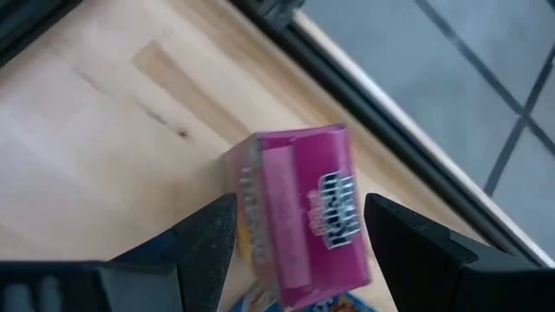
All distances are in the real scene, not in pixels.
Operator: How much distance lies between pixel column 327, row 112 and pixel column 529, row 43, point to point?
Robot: The segment joining pixel column 327, row 112 and pixel column 529, row 43 has a length of 2.316 m.
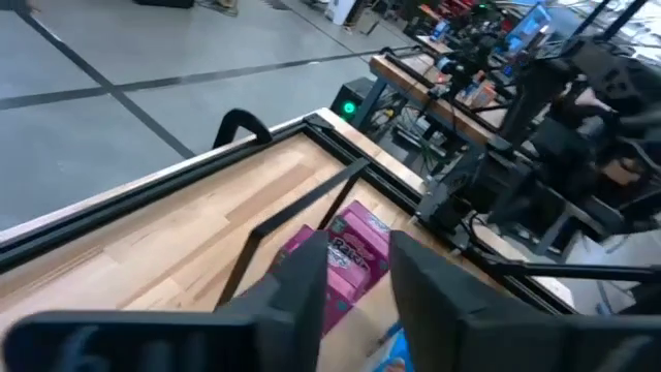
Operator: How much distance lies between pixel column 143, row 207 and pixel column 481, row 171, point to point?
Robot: The segment joining pixel column 143, row 207 and pixel column 481, row 171 has a length of 0.549 m.
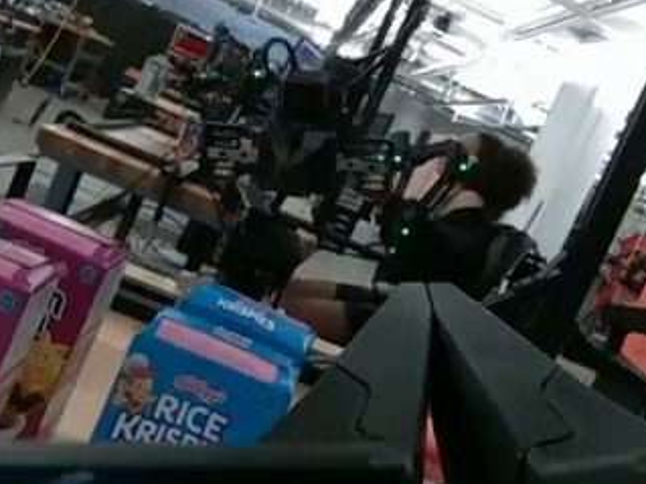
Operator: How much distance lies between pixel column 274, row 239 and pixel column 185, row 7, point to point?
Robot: The segment joining pixel column 274, row 239 and pixel column 185, row 7 has a length of 4.650 m.
